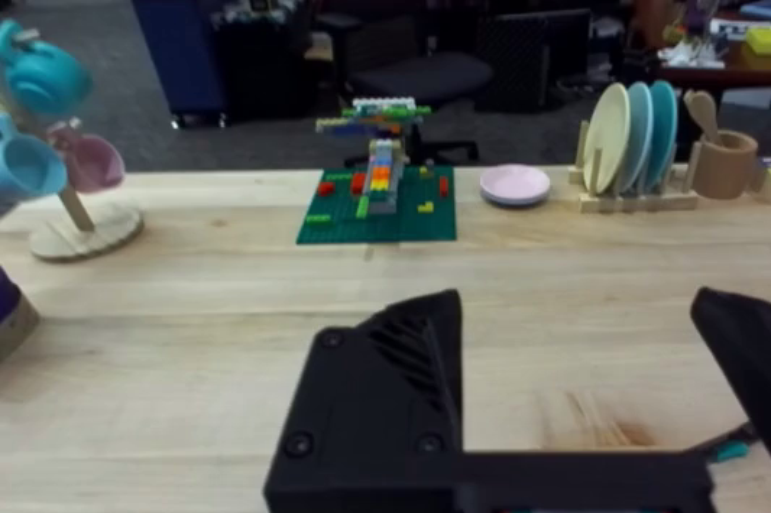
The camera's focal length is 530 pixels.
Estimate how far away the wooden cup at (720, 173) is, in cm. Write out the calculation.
Actual size ≈ 8.1 cm
Endpoints: (715, 199), (729, 131)
Size in the image = √((729 − 715)² + (199 − 131)²) = 69 px
Distance from the camera = focal length × actual size / size in the image = 530 × 8.1 / 69 = 62.2 cm
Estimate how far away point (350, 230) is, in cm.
54.3
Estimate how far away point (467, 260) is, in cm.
50.3
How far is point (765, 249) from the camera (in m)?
0.510
